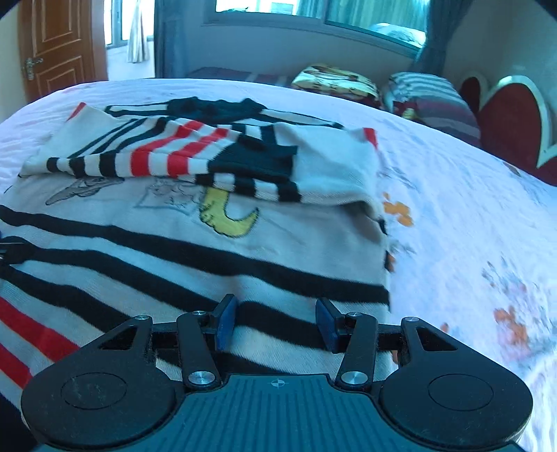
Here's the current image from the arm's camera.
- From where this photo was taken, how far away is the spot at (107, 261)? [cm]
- It's roughly 15.3 cm from the lens.
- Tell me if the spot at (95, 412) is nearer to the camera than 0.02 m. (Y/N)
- N.
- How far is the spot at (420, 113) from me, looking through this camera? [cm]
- Estimated at 107.5 cm.
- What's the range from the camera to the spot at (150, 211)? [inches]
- The camera is 7.7 in from the spot at (150, 211).
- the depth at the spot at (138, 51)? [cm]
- Somewhere near 248.2 cm.
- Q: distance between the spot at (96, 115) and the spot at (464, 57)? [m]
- ~2.179 m
